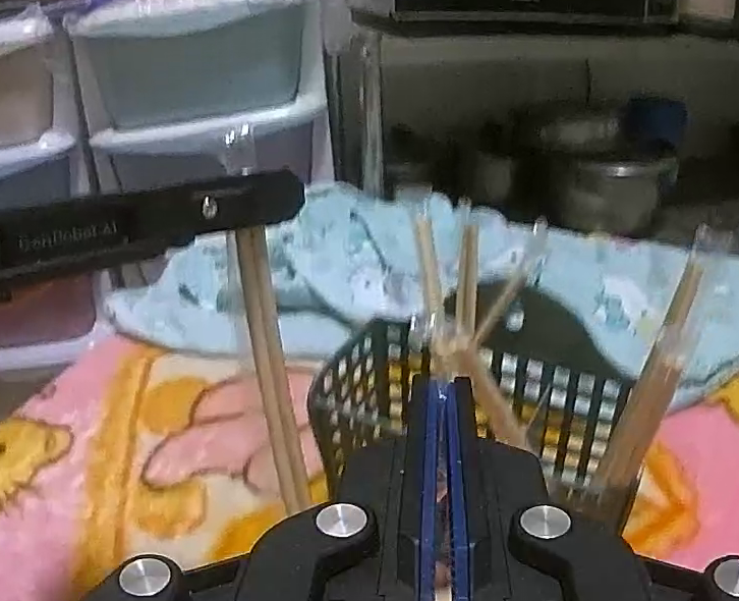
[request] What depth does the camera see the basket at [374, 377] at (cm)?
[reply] Approximately 38.7 cm.
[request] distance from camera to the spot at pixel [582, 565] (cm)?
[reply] Approximately 7.2 cm.
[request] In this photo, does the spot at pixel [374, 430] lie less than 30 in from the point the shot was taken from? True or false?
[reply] True.
